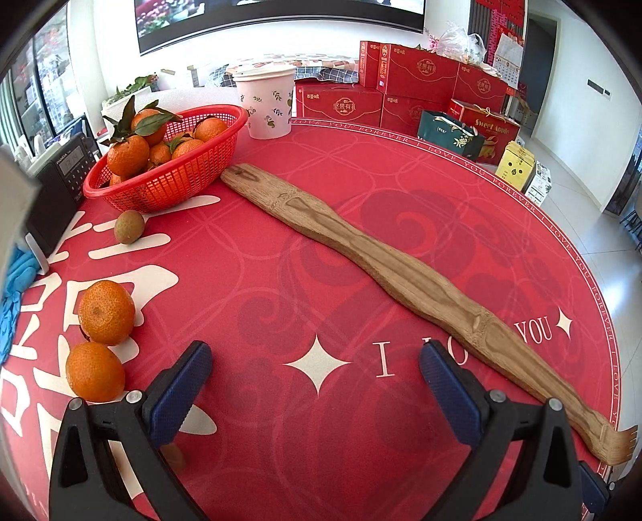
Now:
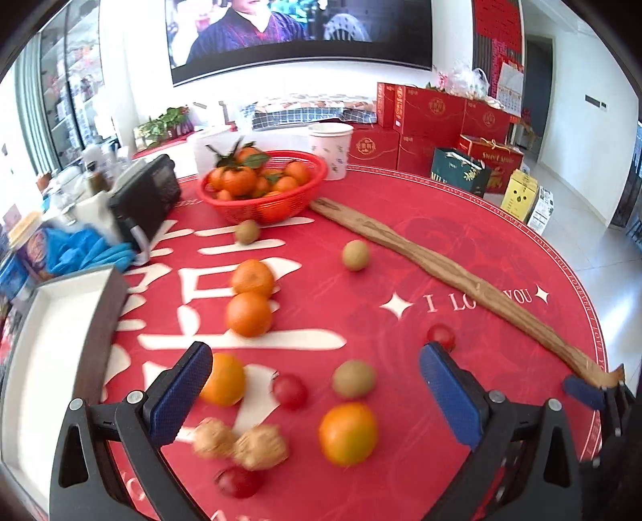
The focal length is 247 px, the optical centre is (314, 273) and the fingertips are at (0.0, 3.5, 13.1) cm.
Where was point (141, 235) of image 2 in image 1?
[34, 241]
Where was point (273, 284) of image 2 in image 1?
[133, 315]
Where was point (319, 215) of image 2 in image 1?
[231, 190]
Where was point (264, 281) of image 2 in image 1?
[110, 318]
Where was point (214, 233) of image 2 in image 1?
[107, 227]
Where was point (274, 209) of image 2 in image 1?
[159, 188]
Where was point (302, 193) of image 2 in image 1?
[194, 162]
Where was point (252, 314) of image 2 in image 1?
[78, 377]
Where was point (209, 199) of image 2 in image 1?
[88, 187]
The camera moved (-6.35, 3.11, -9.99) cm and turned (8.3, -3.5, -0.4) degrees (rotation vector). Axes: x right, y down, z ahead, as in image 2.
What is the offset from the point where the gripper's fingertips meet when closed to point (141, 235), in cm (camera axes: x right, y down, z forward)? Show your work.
In image 1: (34, 241)
Lens distortion: too large to triangulate
Depth ≈ 23.4 cm
Right of the camera ≈ -20.3 cm
Down from the camera ≈ -4.5 cm
Offset = (right, down, depth) - fingertips = (-20.3, -4.5, 23.4) - (0.0, 3.5, 13.1) = (-20.3, -8.0, 10.3) cm
Would closing now pinch that exact spot? no
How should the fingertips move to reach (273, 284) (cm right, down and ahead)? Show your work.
In image 1: (133, 315)
Lens distortion: too large to triangulate
Depth ≈ 20.5 cm
Right of the camera = (x - centre x) · depth / focal length = (273 - 314) · 20.5 / 247 = -3.4 cm
Down from the camera = (y - centre y) · depth / focal length = (284 - 273) · 20.5 / 247 = 0.9 cm
Offset = (right, down, depth) - fingertips = (-3.4, 0.9, 20.5) - (0.0, 3.5, 13.1) = (-3.4, -2.6, 7.4) cm
Would closing now pinch that exact spot? no
